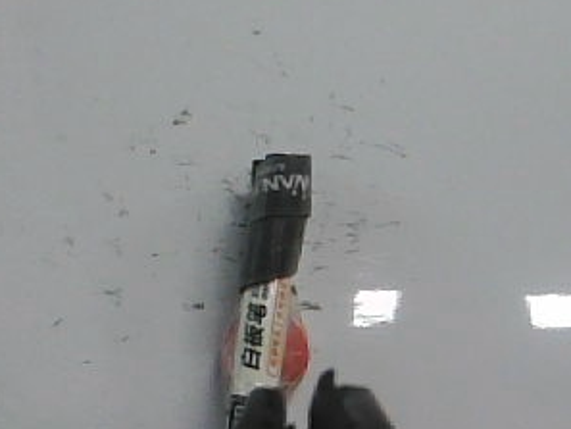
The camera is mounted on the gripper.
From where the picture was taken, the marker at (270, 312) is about 303 millimetres away.
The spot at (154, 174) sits 338 millimetres from the camera.
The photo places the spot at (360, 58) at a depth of 346 millimetres.
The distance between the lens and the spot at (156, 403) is 325 millimetres.
